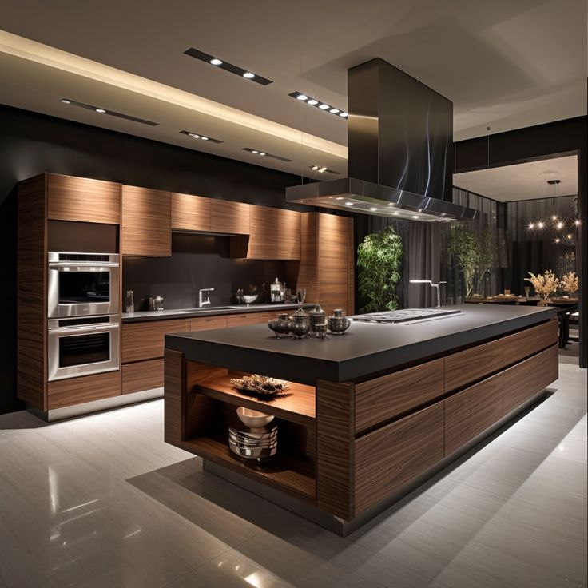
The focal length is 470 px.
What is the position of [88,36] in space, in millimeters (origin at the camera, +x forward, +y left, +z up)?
(3113, 1358, 1701)

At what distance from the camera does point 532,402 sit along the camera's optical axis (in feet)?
14.8

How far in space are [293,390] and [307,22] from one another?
7.53 ft

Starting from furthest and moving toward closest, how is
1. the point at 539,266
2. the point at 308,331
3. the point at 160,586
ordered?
the point at 539,266
the point at 308,331
the point at 160,586

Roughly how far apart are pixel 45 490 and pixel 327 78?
3.55 m

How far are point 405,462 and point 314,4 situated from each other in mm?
2655

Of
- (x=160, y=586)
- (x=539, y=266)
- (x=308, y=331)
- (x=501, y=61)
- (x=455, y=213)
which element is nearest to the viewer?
(x=160, y=586)

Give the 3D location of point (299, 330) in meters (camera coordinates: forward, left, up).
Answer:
(2.76, -0.03, -0.21)

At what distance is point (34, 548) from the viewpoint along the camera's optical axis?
214cm

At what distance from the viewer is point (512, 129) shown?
17.8 feet

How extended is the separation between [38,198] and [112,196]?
2.05 ft

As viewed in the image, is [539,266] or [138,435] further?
[539,266]

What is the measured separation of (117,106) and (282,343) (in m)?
3.00

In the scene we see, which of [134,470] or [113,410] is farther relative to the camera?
[113,410]

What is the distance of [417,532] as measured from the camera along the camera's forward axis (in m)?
2.28

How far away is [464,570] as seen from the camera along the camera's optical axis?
1978 millimetres

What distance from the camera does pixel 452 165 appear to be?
4.49 m

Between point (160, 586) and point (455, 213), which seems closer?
point (160, 586)

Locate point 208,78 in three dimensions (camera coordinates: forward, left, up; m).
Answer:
(3.82, 0.70, 1.74)

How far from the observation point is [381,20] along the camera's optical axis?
2980 mm

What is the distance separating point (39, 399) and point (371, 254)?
482 centimetres

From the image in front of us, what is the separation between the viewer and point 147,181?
5.27 m

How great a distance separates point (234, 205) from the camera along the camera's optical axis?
5.75 m
